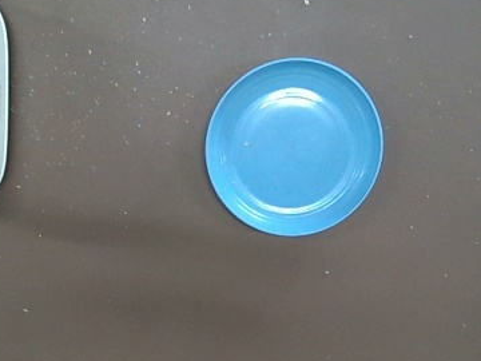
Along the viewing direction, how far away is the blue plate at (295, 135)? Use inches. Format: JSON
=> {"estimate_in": 23.2}
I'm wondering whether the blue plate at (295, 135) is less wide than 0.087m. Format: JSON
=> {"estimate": false}
